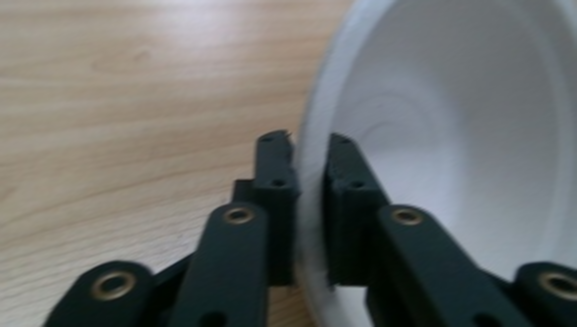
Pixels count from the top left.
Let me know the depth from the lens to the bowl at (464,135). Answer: 181 millimetres
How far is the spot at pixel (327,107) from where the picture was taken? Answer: 93 millimetres
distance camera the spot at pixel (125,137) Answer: 151 millimetres
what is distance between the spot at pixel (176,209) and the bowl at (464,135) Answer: 142 millimetres
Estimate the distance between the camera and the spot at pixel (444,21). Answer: 152 millimetres
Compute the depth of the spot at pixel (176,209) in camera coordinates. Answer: 139 millimetres
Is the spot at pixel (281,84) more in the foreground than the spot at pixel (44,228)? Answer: no
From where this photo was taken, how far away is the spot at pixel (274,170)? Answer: 90 millimetres
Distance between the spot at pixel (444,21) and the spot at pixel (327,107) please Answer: 92 millimetres
